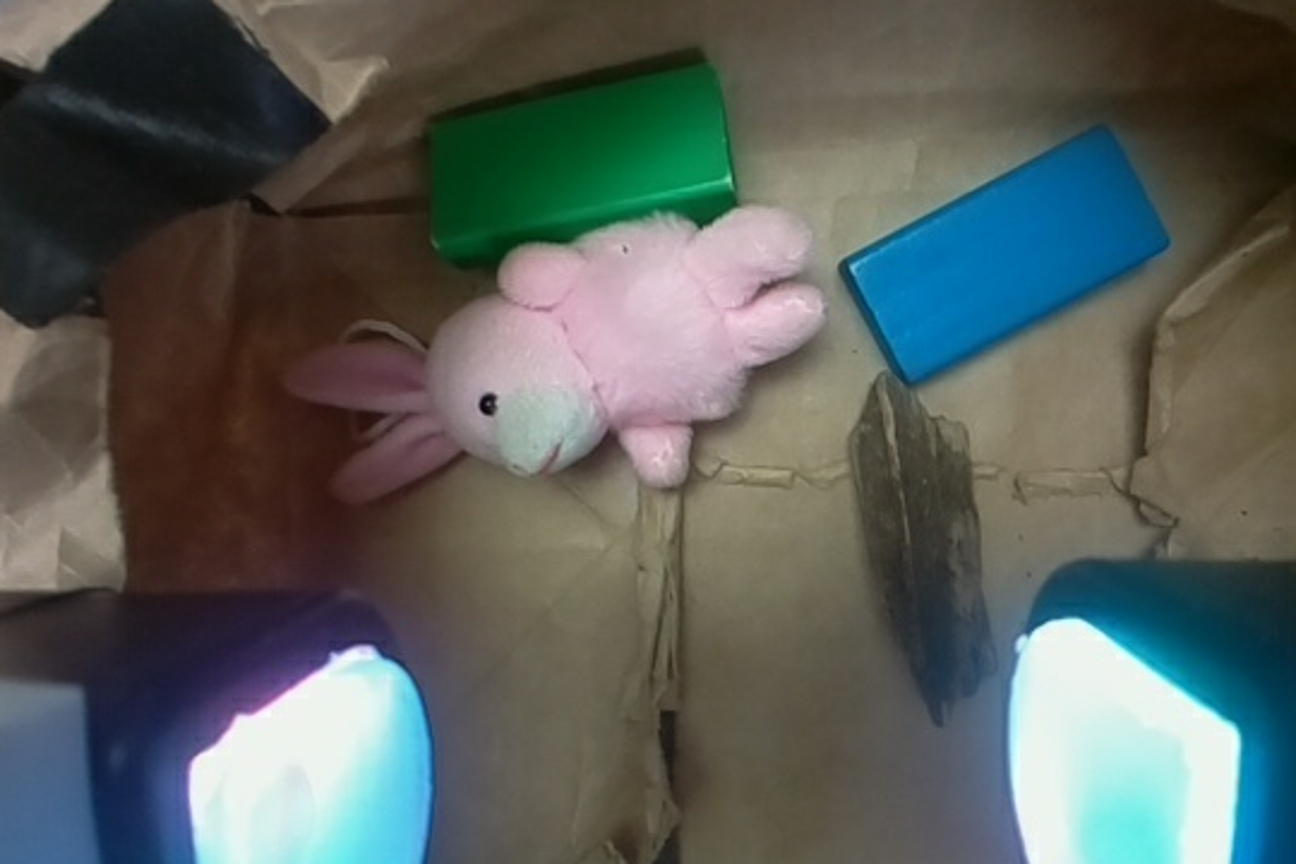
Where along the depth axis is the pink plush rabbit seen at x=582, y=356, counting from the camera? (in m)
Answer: The camera is 0.148m from the pink plush rabbit seen at x=582, y=356.
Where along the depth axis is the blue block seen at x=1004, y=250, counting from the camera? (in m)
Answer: The camera is 0.160m from the blue block seen at x=1004, y=250.
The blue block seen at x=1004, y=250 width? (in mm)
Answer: About 29mm, judging by the image.
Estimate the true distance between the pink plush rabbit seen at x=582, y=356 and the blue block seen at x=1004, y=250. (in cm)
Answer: Best guess: 8.8cm.
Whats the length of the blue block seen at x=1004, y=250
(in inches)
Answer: 2.5in end to end.
